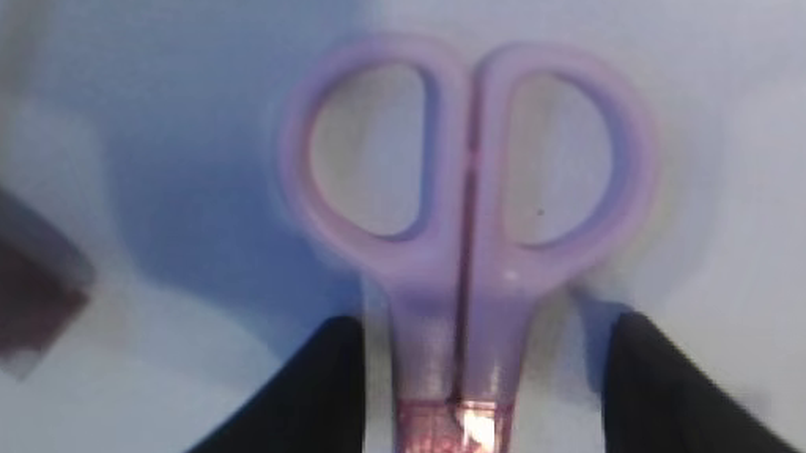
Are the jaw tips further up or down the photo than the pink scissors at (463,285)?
down

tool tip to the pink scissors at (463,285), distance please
15 mm

